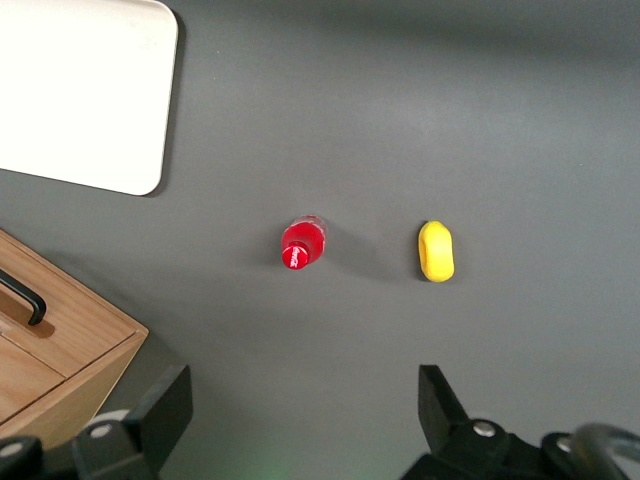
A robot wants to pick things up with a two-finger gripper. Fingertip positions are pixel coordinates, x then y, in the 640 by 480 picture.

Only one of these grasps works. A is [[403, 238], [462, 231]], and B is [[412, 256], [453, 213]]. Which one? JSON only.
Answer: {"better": "A", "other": "slips"}

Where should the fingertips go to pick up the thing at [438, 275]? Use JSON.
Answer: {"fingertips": [[412, 252], [454, 248]]}

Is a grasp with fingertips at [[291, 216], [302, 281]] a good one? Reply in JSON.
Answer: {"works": true}

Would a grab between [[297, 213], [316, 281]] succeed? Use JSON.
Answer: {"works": true}

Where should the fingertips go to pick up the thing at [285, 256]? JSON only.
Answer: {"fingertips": [[299, 218], [303, 278]]}

